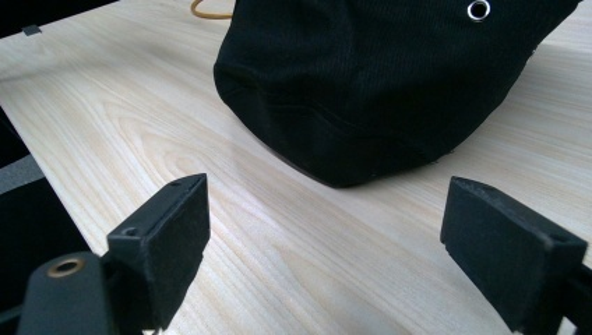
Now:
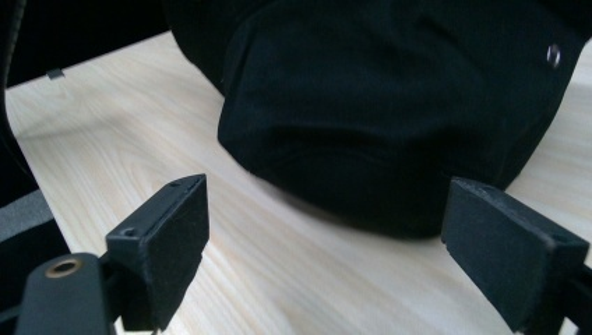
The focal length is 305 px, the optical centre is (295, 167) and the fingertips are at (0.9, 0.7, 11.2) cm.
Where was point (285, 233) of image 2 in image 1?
[277, 178]
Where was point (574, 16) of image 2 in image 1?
out of view
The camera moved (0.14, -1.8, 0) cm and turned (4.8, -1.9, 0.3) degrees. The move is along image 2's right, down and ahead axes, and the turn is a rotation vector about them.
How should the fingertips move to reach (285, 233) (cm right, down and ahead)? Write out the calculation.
Match in image 1: (277, 178)
Lens distortion: small
Without the rotation = (277, 178) rotated by (-4.8, 1.9, -0.3) degrees = (287, 204)
Disparity in y = 204 - 233 = -29 px
Pixels from centre = 204 - 167 = 37 px
Depth = (focal length · move down - pixels from centre · move ahead) / disparity = (305 · (-1.8) - 37 · 0) / (-29) = (-549 - 0) / (-29) = -549 / (-29) = 18.9 cm
Right of the camera = (x - centre x) · depth / focal length = (285 - 295) · 18.9 / 305 = -0.6 cm
Down from the camera = (y - centre y) · depth / focal length = (233 - 167) · 18.9 / 305 = 4.1 cm
From the fingertips = (right, down, depth) - fingertips = (-0.6, 4.1, 18.9) - (0.9, 0.7, 11.2) = (-1.5, 3.4, 7.7) cm
Between the fingers? no
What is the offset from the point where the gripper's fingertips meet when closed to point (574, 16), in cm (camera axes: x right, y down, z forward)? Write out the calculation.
Match in image 1: out of view, so can't triangulate
Depth by eye ≈ 15.5 cm
Right of the camera = (x - centre x) · depth / focal length = (574 - 295) · 15.5 / 305 = 14.2 cm
Down from the camera = (y - centre y) · depth / focal length = (16 - 167) · 15.5 / 305 = -7.7 cm
From the fingertips = (right, down, depth) - fingertips = (14.2, -7.7, 15.5) - (0.9, 0.7, 11.2) = (13.3, -8.4, 4.3) cm
Between the fingers? no
